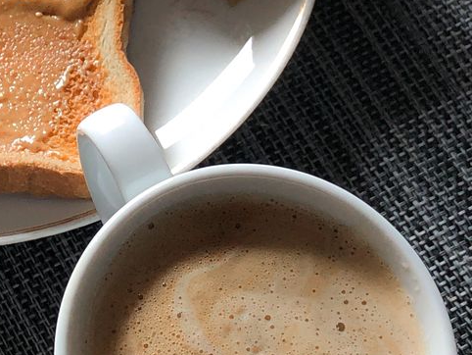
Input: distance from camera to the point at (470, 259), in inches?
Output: Around 17.9 in.
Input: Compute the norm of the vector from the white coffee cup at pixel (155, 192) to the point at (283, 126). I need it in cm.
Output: Straight line: 10.6 cm.
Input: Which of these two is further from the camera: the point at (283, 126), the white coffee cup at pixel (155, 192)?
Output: The point at (283, 126) is the more distant one.
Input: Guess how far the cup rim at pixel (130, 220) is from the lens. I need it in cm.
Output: The depth is 36.8 cm.
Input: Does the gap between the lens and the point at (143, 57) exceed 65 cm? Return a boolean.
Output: false
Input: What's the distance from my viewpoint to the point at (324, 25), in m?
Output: It's 0.473 m away.
